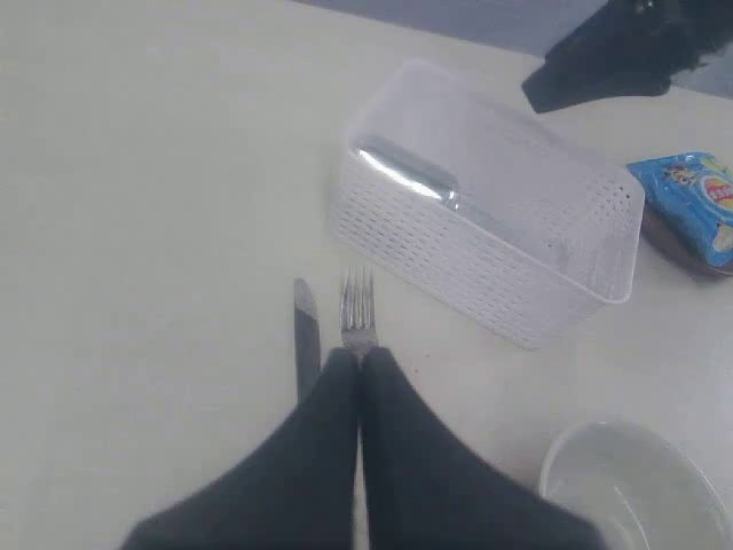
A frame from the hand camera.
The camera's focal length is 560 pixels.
**What's the depth to the fork seen at <357, 313>? Answer in mm. Use a full sentence.**
Relative to the camera, the fork seen at <357, 313> sits at a depth of 411 mm.

**Which lies at a shorter distance from the camera: the spot at pixel <685, 283> or the spot at pixel <165, 186>? Use a full sentence.**
From the camera's viewpoint, the closer of the spot at pixel <685, 283> and the spot at pixel <165, 186> is the spot at pixel <165, 186>.

**Could you work out the distance between the spot at pixel <165, 186> and the fork seen at <357, 313>? Answer in mm. Use a full sentence.**
In the real scene, the spot at pixel <165, 186> and the fork seen at <357, 313> are separated by 173 mm, point to point.

**please estimate depth for the spot at pixel <314, 123>
Answer in mm. Use a full sentence.**
From the viewpoint of this photo, the spot at pixel <314, 123> is 522 mm away.

**Along the viewing direction, how far away is the spot at pixel <661, 394>? Answer in mm. Use a full sentence.**
The camera is separated from the spot at pixel <661, 394> by 466 mm.

**Estimate depth: the spot at pixel <616, 472>. Answer in mm. Use a full sentence.**
From where the picture was taken, the spot at pixel <616, 472> is about 393 mm away.

**How far into the scene is the spot at pixel <331, 461>, counting from the camera? Answer in mm. Use a full sentence.**
The distance between the lens and the spot at pixel <331, 461> is 71 mm.

**Quick one: depth of the spot at pixel <669, 158>? Answer in mm. Use a full sentence.**
The spot at pixel <669, 158> lies at roughly 659 mm from the camera.

